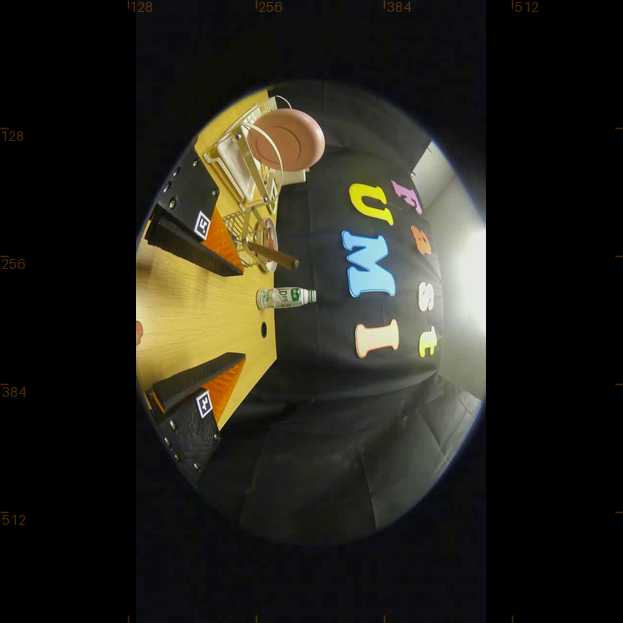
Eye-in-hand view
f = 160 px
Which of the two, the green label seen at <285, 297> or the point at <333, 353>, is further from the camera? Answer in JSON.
{"answer": "point at <333, 353>"}

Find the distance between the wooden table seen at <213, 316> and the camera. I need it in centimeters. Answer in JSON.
{"answer_cm": 20.2}

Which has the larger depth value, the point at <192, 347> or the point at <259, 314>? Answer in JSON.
{"answer": "point at <259, 314>"}

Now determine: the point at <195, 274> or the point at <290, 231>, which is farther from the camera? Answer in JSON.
{"answer": "point at <290, 231>"}

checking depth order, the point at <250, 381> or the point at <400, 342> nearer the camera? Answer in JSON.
{"answer": "point at <250, 381>"}

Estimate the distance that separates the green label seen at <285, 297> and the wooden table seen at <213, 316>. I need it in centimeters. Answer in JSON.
{"answer_cm": 25.5}

